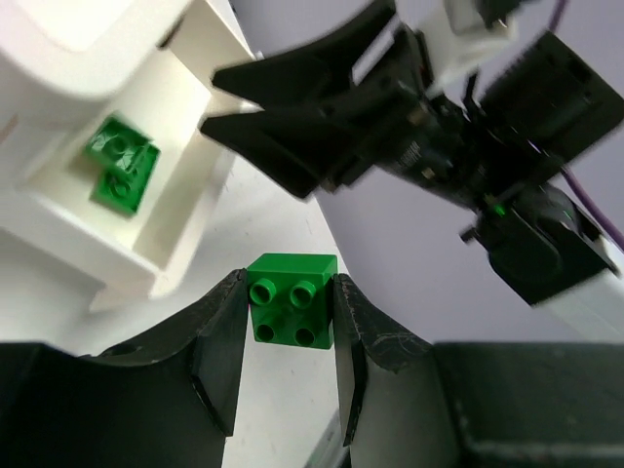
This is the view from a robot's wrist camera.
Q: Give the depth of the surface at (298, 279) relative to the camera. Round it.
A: 13 cm
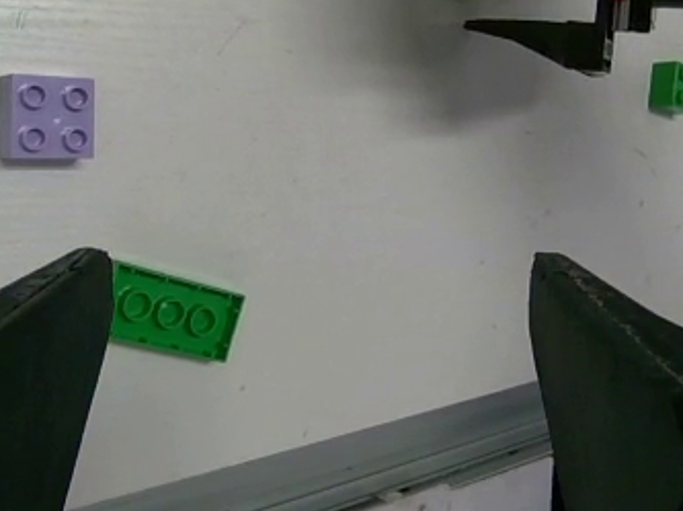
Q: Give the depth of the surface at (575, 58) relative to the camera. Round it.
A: 34 cm
